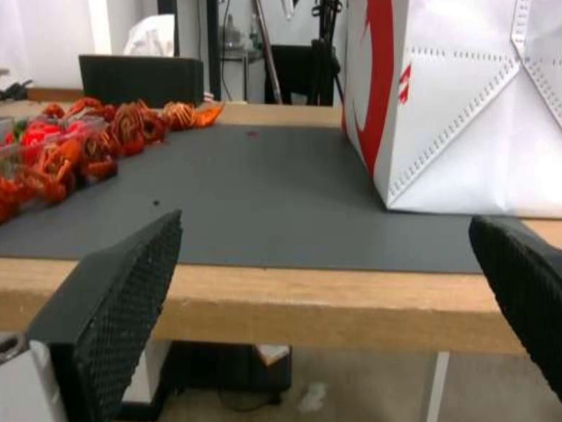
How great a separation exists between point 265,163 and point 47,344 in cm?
34.4

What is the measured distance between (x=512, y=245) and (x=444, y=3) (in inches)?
8.05

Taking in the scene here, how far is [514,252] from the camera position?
0.096 metres

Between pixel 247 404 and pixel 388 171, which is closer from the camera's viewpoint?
pixel 388 171

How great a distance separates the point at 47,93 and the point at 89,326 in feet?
2.991

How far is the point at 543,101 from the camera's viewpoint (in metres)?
0.266

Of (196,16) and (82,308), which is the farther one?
(196,16)

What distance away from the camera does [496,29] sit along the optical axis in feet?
0.839

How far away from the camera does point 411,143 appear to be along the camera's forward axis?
10.88 inches

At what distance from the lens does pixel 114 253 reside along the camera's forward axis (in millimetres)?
103

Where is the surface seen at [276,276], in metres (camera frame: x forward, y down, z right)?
(0.220, 0.031, -0.003)

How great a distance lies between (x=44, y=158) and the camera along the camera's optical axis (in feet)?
0.994

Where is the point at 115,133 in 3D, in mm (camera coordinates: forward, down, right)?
(439, -72, -206)

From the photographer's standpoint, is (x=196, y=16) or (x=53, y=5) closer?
(x=53, y=5)

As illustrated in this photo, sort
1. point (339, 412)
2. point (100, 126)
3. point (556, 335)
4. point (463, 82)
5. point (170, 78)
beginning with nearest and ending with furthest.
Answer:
point (556, 335) < point (463, 82) < point (100, 126) < point (170, 78) < point (339, 412)

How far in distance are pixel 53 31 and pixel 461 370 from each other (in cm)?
148.0

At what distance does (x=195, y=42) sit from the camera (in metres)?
1.152

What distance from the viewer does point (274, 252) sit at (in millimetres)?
242

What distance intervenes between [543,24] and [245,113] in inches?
21.01

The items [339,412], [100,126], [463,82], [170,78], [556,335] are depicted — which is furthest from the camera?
[339,412]

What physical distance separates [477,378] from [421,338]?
1.294 meters

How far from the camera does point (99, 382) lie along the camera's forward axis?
0.285ft

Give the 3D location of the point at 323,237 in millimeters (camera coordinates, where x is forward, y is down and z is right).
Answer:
(258, 15, 32)
